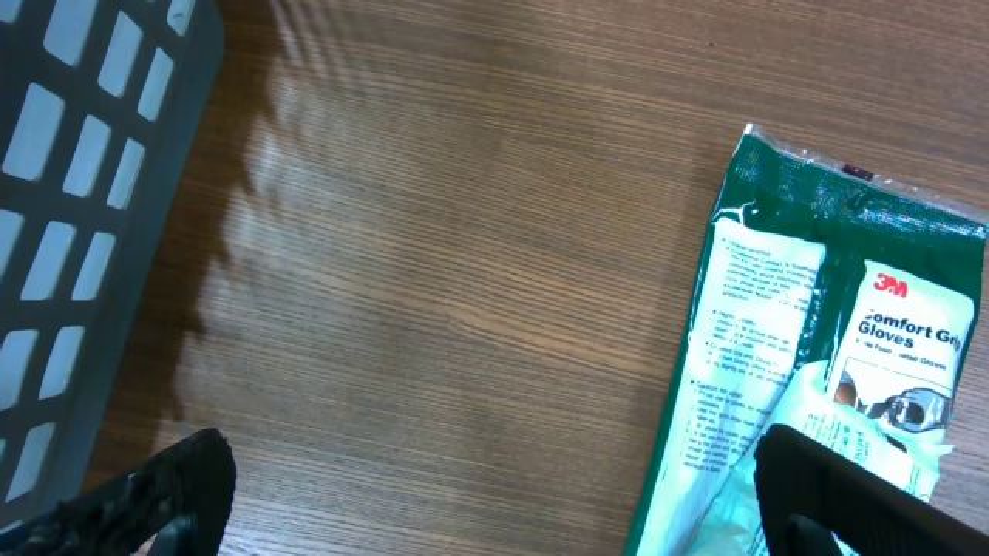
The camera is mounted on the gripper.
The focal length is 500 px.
| the green pack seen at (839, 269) lateral offset from jaws | Right 16.2cm. |
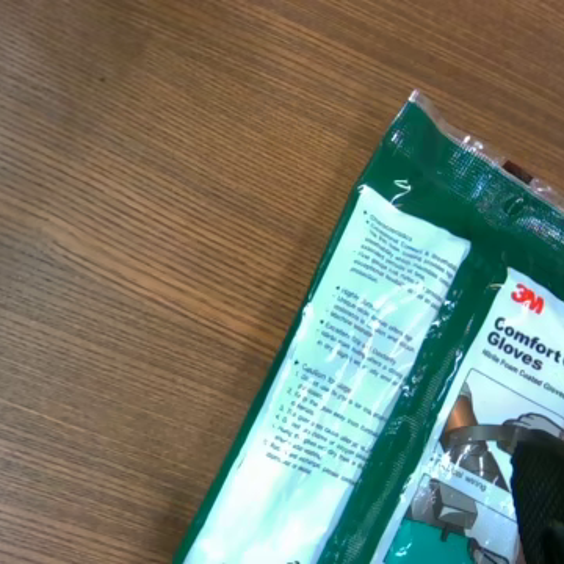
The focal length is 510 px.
| the green pack lateral offset from jaws | Right 8.4cm. |
